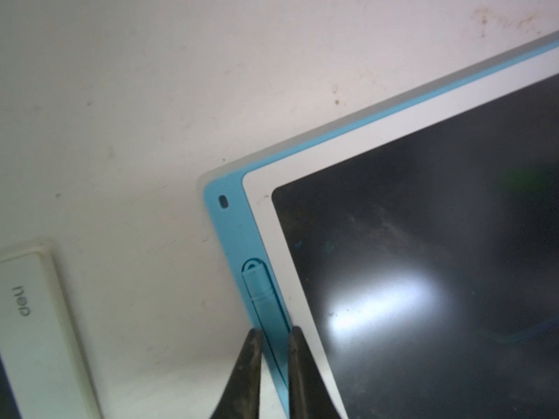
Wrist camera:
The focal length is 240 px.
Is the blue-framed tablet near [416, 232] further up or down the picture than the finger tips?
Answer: up
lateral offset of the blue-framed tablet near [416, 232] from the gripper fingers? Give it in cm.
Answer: 6 cm to the right
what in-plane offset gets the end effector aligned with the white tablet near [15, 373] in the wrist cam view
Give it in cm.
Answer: 10 cm to the left; 1 cm down
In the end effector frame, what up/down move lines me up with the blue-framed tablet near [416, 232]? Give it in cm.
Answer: 4 cm up
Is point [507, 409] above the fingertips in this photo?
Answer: no
